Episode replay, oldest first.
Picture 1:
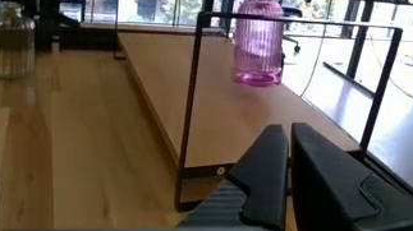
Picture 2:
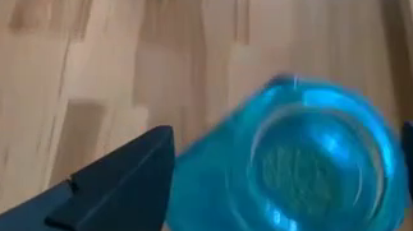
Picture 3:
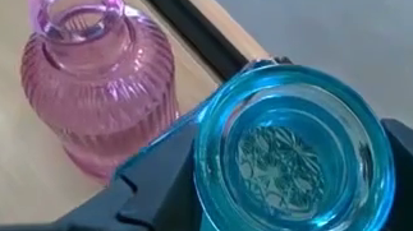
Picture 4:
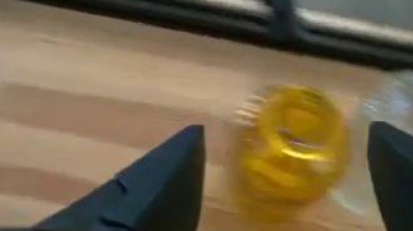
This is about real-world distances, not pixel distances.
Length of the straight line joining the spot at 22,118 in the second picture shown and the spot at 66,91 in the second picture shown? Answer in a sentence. A straight line from the spot at 22,118 in the second picture shown to the spot at 66,91 in the second picture shown would be 1.0 in long.
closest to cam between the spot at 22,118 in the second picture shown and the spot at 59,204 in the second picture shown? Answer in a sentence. Of the spot at 22,118 in the second picture shown and the spot at 59,204 in the second picture shown, nearest the camera position is the spot at 59,204 in the second picture shown.
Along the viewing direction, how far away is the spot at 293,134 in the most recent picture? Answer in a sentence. The spot at 293,134 in the most recent picture lies at roughly 7.8 in from the camera.
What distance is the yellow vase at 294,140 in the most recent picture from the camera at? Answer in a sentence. Along the camera's viewing axis, the yellow vase at 294,140 in the most recent picture is 7.7 in out.
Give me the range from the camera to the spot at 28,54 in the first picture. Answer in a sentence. The picture puts the spot at 28,54 in the first picture at a depth of 23.2 in.
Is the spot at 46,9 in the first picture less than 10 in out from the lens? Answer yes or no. no
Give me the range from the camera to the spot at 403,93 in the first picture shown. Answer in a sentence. The picture puts the spot at 403,93 in the first picture shown at a depth of 132.9 in.
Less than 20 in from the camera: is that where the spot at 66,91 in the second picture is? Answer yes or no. yes
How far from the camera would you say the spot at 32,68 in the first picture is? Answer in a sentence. As far as I can tell, the spot at 32,68 in the first picture is 24.1 in from the camera.
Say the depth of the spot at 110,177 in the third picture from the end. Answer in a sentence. Along the camera's viewing axis, the spot at 110,177 in the third picture from the end is 3.1 in out.
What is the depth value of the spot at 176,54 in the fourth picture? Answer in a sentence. The distance between the lens and the spot at 176,54 in the fourth picture is 12.5 in.
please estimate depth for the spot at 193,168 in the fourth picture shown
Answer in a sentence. The camera sees the spot at 193,168 in the fourth picture shown at a depth of 3.6 in.
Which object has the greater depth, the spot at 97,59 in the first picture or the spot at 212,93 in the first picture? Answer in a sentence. Looking at the spot at 97,59 in the first picture and the spot at 212,93 in the first picture, the one further back is the spot at 97,59 in the first picture.
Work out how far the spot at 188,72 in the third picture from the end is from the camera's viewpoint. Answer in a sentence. The picture puts the spot at 188,72 in the third picture from the end at a depth of 9.9 in.
